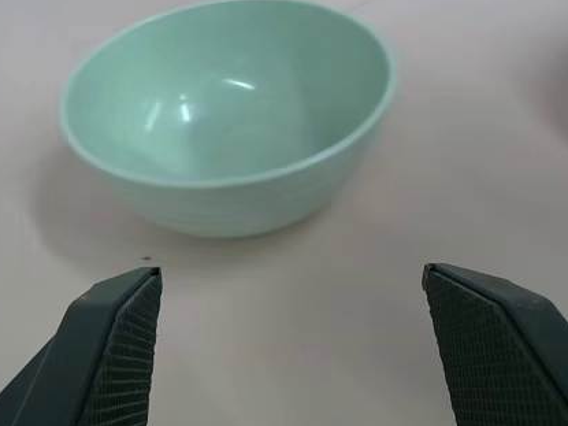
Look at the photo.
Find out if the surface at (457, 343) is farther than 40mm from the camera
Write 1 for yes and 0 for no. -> 1
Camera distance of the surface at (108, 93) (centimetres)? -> about 25.8cm
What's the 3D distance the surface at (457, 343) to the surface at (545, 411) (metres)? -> about 0.026m
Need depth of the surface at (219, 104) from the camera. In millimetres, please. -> about 289mm
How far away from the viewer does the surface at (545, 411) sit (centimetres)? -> about 6.5cm
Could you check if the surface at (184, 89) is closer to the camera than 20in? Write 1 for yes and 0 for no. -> 1
